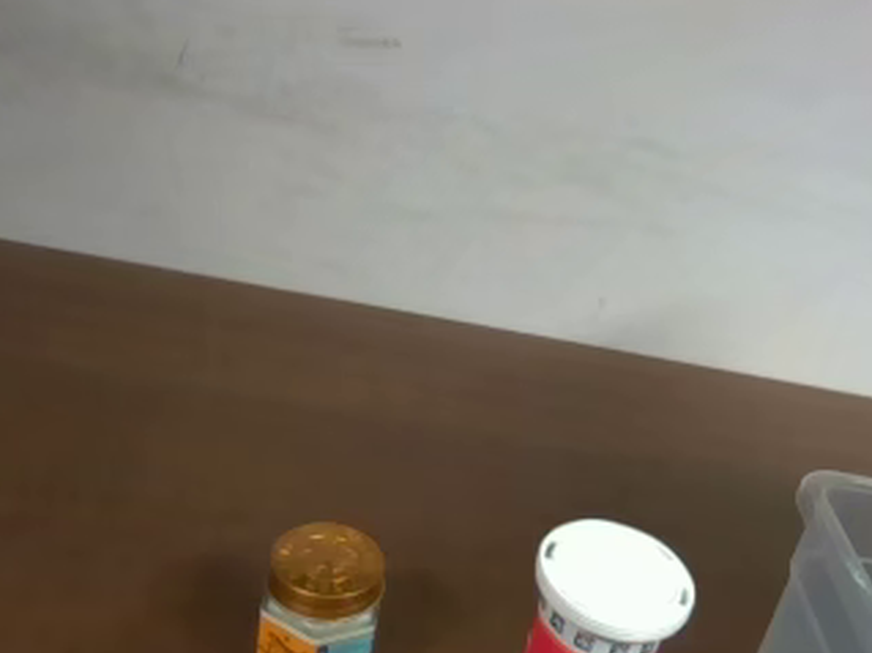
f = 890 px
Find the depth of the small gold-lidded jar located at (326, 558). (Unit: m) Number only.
0.298
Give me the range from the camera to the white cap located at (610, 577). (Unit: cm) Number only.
18.0
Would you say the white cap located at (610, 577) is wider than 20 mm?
yep
